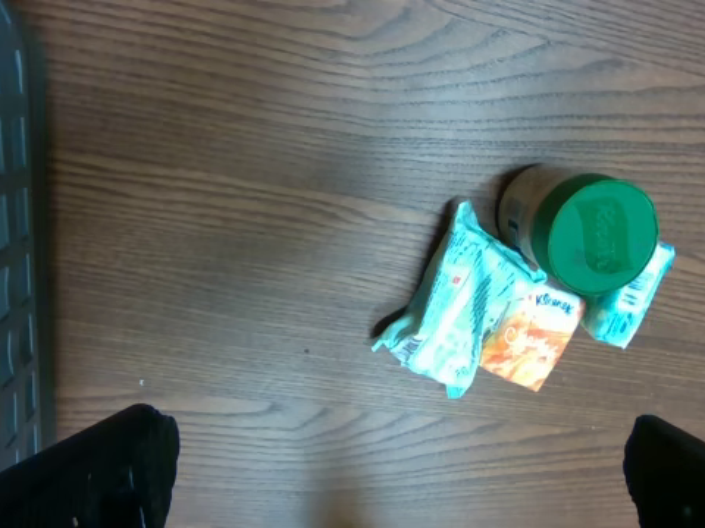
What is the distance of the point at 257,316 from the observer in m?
0.34

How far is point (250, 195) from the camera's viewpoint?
31.8 cm

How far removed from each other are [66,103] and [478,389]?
33.8cm

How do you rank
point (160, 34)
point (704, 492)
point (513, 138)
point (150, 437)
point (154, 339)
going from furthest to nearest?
point (154, 339) > point (513, 138) > point (160, 34) > point (150, 437) > point (704, 492)

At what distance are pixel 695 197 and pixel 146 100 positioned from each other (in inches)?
15.00

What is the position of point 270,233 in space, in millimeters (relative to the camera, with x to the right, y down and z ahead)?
(-54, -20, 326)

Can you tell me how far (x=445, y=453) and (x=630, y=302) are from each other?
190mm

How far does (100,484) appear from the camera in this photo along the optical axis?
0.08 m

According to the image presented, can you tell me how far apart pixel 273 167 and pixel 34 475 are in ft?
0.86

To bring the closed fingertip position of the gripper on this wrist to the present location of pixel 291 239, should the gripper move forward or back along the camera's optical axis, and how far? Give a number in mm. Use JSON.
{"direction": "forward", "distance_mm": 233}

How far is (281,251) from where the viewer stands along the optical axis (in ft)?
1.08

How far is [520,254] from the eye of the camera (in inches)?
11.79

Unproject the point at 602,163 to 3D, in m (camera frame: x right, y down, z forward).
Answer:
(0.175, -0.071, 0.318)

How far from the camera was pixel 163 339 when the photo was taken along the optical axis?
0.34 metres

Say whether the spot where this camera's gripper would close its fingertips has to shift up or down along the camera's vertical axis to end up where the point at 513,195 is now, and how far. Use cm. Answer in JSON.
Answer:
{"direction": "up", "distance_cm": 7.8}

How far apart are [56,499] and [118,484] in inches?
0.61

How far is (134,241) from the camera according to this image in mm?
324

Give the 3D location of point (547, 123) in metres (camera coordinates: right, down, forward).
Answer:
(0.131, -0.095, 0.309)

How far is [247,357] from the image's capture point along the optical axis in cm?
35.2

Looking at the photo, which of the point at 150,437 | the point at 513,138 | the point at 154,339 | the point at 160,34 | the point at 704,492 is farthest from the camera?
the point at 154,339

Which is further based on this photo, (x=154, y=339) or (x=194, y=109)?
(x=154, y=339)

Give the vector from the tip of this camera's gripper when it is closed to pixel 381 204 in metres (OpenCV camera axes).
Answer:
(0.011, -0.074, 0.228)

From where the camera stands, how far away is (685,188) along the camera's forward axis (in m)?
0.33

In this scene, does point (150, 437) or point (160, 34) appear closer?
point (150, 437)

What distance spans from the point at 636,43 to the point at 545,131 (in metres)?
0.08

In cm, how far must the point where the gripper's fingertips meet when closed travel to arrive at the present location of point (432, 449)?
31.5
